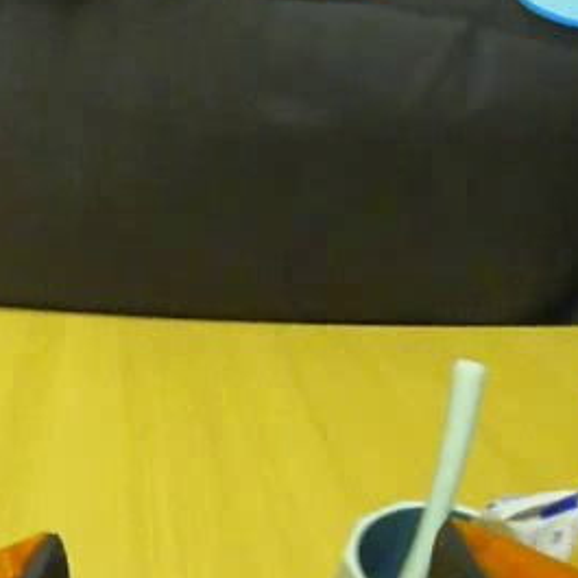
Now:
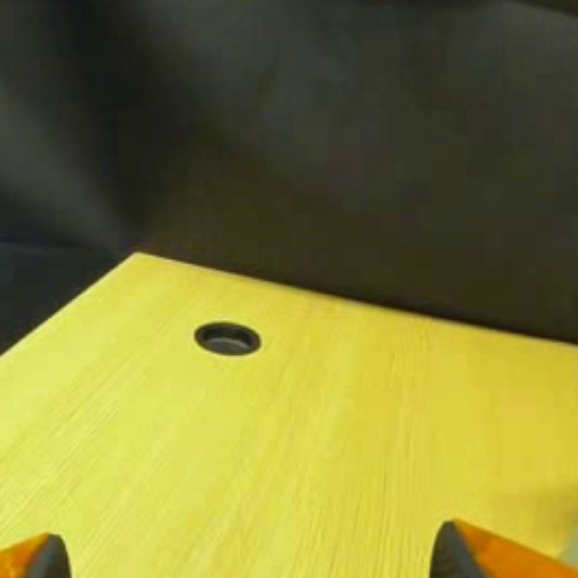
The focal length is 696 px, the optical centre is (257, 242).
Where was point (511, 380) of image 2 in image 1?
out of view
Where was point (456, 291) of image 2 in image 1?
out of view
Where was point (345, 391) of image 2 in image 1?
out of view
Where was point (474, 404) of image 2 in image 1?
out of view
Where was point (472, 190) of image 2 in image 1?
out of view
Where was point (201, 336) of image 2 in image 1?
out of view
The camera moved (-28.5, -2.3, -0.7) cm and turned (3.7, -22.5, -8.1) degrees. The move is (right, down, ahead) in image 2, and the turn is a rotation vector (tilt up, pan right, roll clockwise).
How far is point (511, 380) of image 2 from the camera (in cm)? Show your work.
In image 1: out of view, so can't triangulate
Estimated depth ~ 51.4 cm
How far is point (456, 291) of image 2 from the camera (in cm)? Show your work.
In image 1: out of view, so can't triangulate
Estimated depth ~ 61.8 cm
